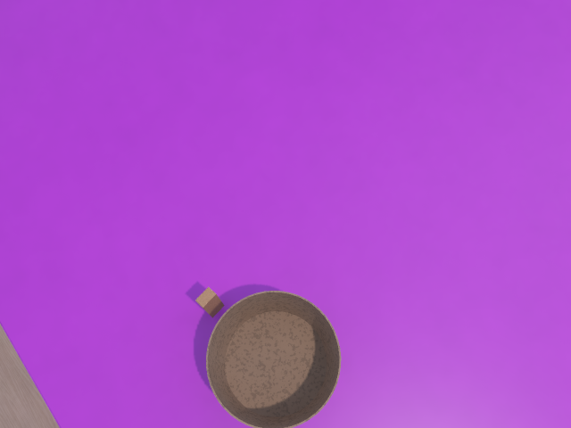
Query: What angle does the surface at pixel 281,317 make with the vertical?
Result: Approx. 90°
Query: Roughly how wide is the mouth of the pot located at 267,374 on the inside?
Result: Approx. 11 cm
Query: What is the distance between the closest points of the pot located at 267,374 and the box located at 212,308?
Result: Approx. 2 cm
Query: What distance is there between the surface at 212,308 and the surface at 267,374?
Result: Approx. 8 cm
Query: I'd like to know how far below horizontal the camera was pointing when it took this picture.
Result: Approx. 70°
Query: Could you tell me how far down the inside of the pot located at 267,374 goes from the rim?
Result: Approx. 6 cm
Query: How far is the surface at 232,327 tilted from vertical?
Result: Approx. 11°
